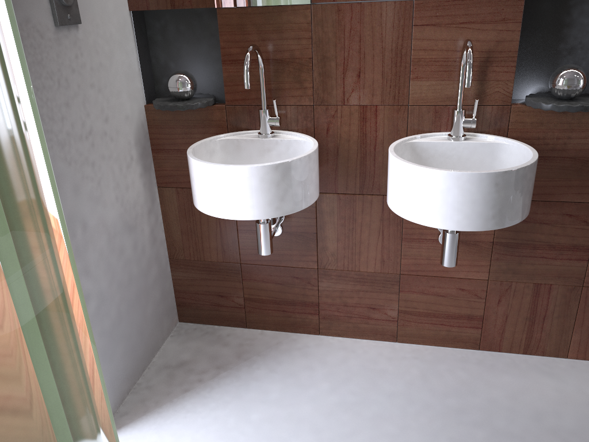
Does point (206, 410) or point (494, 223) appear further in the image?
point (206, 410)

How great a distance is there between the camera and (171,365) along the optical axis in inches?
78.2

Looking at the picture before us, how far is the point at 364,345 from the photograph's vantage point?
6.73 ft

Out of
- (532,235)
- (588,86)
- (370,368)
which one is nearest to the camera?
(588,86)

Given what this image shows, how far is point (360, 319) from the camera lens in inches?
80.7

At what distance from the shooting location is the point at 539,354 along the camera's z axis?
195 centimetres

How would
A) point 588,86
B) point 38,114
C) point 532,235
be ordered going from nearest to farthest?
1. point 38,114
2. point 588,86
3. point 532,235

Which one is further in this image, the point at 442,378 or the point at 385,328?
the point at 385,328

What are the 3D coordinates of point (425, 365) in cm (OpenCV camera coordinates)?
(49, 55, 193)

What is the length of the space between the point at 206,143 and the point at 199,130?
0.54 feet

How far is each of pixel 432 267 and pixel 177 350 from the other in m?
1.06

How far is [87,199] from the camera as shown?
1.56m

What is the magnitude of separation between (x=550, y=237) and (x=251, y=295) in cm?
115

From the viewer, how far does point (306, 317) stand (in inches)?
82.7

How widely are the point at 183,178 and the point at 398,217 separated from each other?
82 centimetres

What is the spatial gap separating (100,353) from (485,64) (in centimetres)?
153

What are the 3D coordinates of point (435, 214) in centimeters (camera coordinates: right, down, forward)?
(38, -2, 138)

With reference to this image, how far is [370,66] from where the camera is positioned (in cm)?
165

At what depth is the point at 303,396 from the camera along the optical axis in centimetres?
181

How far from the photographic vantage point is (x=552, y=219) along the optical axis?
173 cm

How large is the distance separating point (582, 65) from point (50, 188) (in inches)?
69.6

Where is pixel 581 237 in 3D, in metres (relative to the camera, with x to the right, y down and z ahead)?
(0.97, 0.06, 1.73)

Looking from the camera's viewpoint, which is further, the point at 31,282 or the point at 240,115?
the point at 240,115
